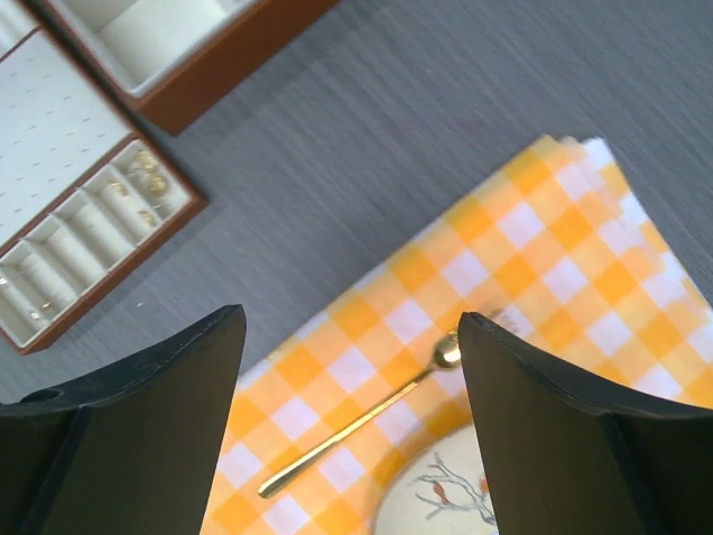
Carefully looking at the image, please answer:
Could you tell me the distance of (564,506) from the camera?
75 millimetres

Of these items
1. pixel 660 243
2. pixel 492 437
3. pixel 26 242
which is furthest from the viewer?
pixel 660 243

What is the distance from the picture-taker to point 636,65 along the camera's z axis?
315mm

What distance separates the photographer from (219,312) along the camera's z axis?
0.139m

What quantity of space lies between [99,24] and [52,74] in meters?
0.048

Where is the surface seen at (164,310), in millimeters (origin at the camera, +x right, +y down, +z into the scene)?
(-135, 30, 308)

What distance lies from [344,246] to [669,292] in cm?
23.7

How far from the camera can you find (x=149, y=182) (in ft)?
0.984

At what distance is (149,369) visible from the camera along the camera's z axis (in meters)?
0.091

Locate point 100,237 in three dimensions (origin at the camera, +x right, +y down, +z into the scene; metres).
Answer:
(-0.177, -0.021, 0.302)

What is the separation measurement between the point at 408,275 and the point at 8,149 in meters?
0.274

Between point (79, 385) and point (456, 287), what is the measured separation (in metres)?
0.257

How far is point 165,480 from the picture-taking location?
0.091 m

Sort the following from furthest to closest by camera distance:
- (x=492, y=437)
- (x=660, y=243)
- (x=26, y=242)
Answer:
(x=660, y=243)
(x=26, y=242)
(x=492, y=437)

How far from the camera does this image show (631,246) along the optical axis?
31.2 cm

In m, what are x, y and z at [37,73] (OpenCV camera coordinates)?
(-0.206, -0.125, 0.281)

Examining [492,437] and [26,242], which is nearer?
[492,437]

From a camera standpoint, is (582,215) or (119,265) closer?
(119,265)

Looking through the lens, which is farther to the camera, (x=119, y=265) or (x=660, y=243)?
(x=660, y=243)

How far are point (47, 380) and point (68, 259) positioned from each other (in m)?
0.087

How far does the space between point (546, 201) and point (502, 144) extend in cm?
5.1

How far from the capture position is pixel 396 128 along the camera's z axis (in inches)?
12.24

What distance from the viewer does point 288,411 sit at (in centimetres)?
30.5
